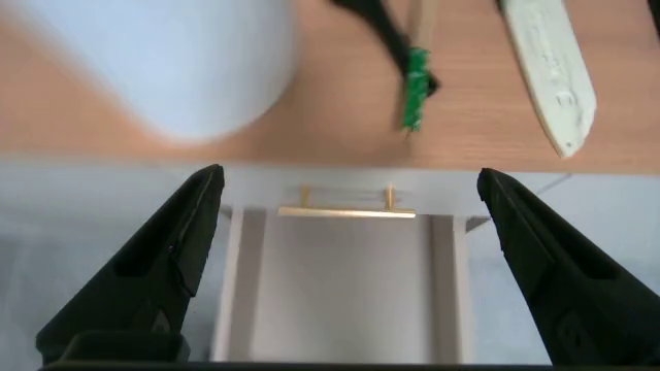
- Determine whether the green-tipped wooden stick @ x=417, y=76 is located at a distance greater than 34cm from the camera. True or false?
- false
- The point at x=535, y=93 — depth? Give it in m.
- 0.259m
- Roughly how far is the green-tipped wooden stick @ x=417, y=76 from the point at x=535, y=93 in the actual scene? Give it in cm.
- 9.6cm
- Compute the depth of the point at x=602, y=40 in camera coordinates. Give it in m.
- 0.269m
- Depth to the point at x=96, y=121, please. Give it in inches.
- 11.4in
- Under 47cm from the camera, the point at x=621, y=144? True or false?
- true
